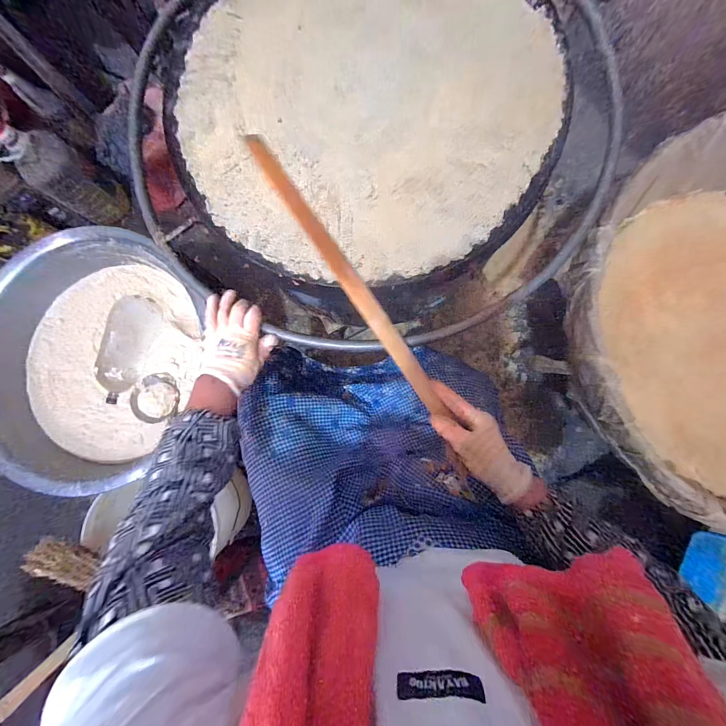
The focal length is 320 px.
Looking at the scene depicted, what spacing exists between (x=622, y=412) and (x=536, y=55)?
1.884 feet

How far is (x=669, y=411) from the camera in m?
0.666

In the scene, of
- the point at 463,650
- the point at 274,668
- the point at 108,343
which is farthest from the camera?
the point at 108,343

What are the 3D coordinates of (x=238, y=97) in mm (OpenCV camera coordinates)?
(-200, -427, 517)

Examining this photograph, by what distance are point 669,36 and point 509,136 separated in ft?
2.692

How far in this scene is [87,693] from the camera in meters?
0.195

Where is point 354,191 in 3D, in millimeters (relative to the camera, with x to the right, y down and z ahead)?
(-13, -263, 491)

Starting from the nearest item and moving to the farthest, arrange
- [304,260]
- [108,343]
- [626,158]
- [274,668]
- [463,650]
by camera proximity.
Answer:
[274,668], [463,650], [304,260], [108,343], [626,158]

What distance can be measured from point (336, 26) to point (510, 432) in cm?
101.0

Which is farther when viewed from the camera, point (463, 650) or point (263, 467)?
point (263, 467)

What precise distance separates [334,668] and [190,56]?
2.679ft

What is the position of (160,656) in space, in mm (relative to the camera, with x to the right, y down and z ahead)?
(-133, 192, 211)

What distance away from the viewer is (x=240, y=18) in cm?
53.1

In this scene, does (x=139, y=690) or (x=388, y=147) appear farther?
(x=388, y=147)

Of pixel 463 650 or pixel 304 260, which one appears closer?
pixel 463 650

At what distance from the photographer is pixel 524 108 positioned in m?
0.484

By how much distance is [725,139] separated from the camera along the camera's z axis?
60.0cm

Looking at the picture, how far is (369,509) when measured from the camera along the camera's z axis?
47.9cm

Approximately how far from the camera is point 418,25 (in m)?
0.510

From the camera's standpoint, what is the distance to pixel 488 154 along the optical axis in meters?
0.479

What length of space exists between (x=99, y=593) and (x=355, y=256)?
458 millimetres

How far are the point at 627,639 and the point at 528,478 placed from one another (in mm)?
219

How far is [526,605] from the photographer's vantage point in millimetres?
215
